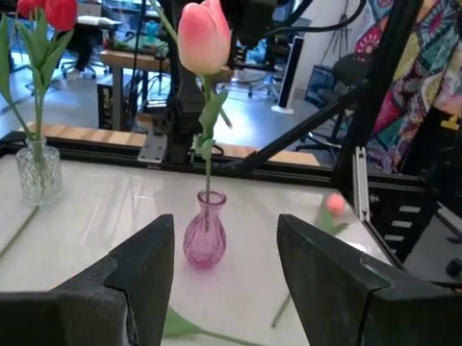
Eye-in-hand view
Given the gripper's current pointing direction, how far ahead of the fingertips is the pink tulip seen at <204, 34>, in centimeters? Answer: 10.6 centimeters
How far is the pink tulip seen at <204, 34> laterally from where the fingertips are, in centimeters? Answer: 0.6 centimeters left
What's the distance from the claw tips to the purple vase, in centimeters? Answer: 29.5 centimeters
